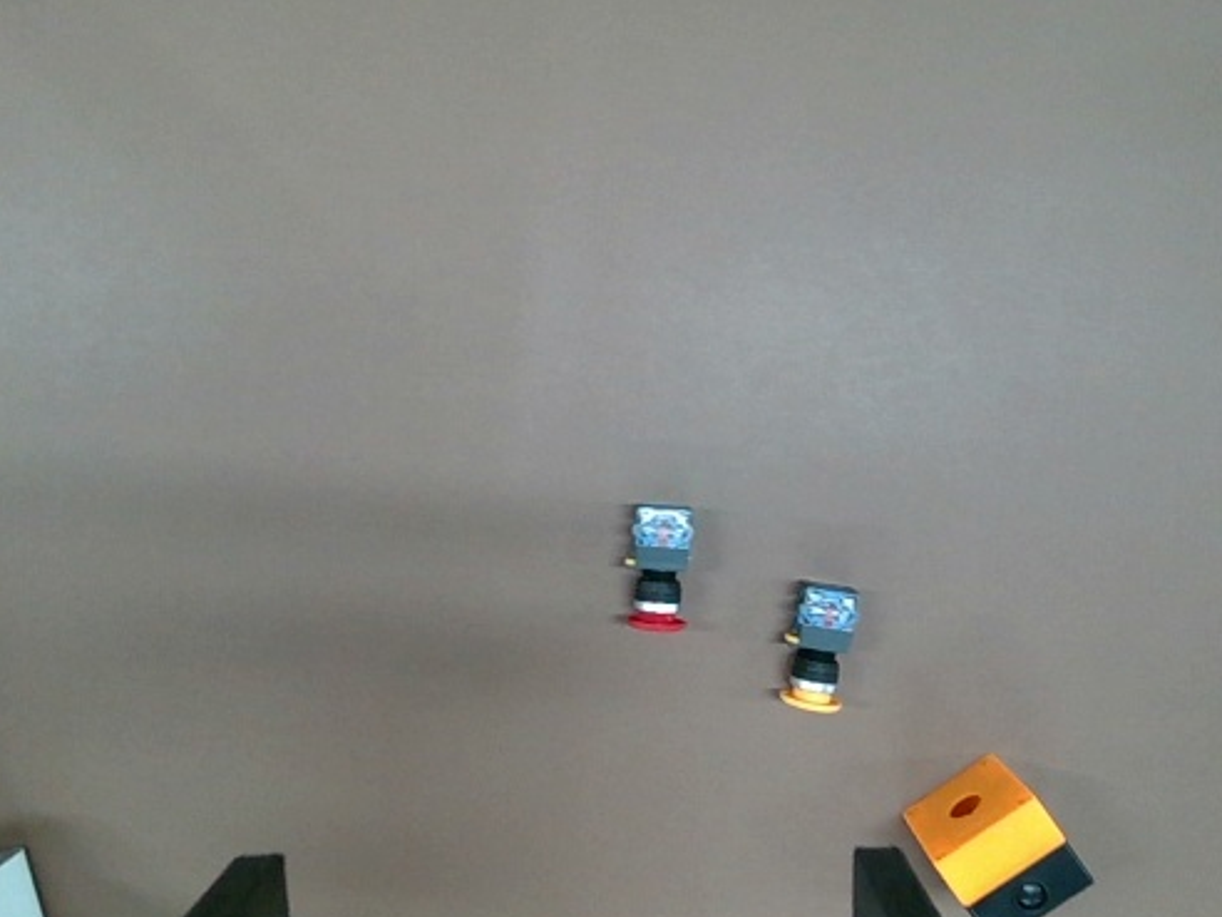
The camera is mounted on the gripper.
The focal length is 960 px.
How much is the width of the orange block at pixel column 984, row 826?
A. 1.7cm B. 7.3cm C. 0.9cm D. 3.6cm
B.
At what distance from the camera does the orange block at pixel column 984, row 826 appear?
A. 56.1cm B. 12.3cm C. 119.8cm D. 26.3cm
A.
